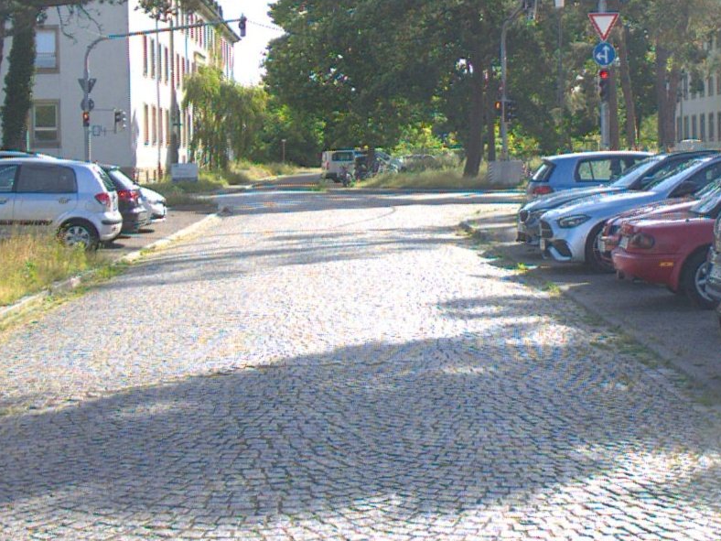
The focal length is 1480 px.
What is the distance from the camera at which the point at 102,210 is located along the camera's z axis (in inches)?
927

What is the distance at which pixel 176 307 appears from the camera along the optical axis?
15.3 m

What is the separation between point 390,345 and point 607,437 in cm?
401

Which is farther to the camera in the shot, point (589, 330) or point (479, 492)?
point (589, 330)

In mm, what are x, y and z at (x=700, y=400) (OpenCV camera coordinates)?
(2203, 802, 9601)

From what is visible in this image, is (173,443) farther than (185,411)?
No

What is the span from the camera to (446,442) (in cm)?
788

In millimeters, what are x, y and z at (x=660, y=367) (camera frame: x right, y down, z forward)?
(2258, 693, 11148)

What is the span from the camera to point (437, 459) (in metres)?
7.45

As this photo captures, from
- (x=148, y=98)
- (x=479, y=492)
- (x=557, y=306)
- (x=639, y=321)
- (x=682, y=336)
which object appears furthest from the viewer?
(x=148, y=98)

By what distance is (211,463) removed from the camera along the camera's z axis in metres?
7.36

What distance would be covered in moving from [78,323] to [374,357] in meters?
4.20

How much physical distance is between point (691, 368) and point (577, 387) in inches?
61.0

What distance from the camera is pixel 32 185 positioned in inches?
930

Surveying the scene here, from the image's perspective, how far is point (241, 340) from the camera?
40.8ft

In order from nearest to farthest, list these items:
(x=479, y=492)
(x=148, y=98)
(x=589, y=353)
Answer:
(x=479, y=492), (x=589, y=353), (x=148, y=98)

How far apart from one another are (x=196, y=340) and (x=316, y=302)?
305cm

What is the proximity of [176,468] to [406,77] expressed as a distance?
59.3m

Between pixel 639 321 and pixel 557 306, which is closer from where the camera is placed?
pixel 639 321

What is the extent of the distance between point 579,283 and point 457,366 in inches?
290

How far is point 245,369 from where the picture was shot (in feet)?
35.2

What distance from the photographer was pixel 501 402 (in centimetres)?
915

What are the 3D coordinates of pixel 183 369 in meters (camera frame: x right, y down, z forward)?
(-1.28, 0.68, 10.86)
